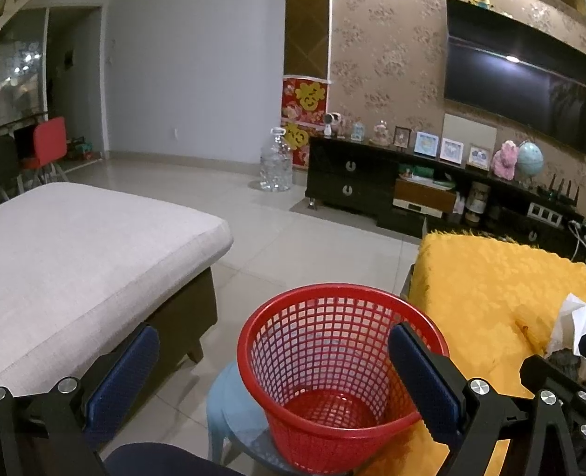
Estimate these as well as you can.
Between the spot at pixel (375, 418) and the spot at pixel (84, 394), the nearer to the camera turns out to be the spot at pixel (84, 394).
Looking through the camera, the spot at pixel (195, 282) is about 21.6 inches away.
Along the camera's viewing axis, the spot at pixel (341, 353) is 14.3 inches out.
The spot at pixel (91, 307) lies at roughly 12.0 inches from the camera.
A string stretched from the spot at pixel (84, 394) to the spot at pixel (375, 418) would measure 15.0 inches.
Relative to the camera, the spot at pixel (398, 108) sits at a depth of 65.0 inches.
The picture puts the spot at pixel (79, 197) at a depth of 23.6 inches.
